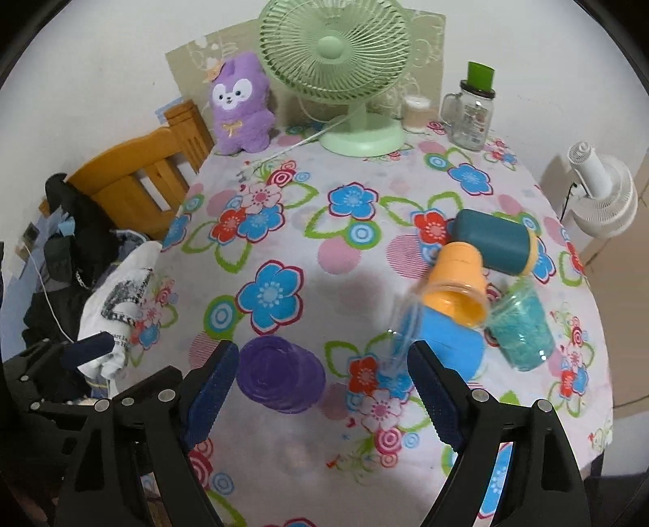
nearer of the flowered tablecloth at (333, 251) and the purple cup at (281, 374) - The purple cup
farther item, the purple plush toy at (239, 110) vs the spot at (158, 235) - The spot at (158, 235)
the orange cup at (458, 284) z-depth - 7.5 inches
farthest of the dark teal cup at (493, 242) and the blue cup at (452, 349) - The dark teal cup
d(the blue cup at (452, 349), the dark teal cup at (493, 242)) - 5.6 inches
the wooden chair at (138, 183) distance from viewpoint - 23.1 inches
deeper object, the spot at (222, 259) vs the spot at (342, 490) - The spot at (222, 259)
